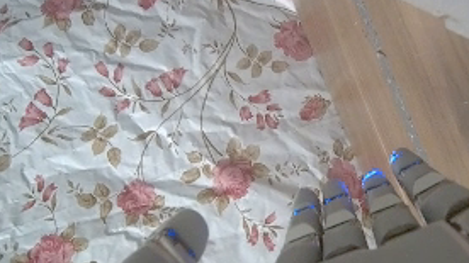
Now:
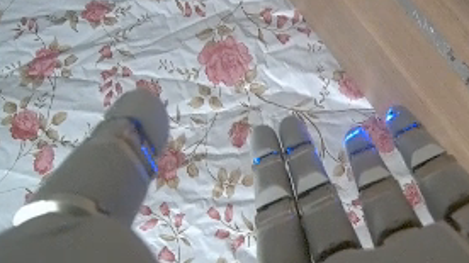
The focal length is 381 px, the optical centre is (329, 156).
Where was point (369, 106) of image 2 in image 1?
[293, 8]
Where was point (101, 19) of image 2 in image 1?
out of view
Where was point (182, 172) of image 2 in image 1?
[76, 16]
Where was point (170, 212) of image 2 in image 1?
[54, 55]
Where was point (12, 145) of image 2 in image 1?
out of view
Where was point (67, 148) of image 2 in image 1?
out of view
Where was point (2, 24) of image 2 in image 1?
out of view
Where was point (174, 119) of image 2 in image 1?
out of view
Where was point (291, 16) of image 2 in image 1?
out of view
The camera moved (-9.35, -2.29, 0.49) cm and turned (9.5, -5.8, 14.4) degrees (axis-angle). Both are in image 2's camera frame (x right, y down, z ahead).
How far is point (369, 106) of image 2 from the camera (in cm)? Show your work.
Same point in image 1: (293, 8)
Lens distortion: small, but non-square pixels can throw off triangulation
Depth by eye ~ 58.5 cm
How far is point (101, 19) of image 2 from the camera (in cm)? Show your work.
Same point in image 1: out of view, so can't triangulate
Depth by eye ~ 64.0 cm
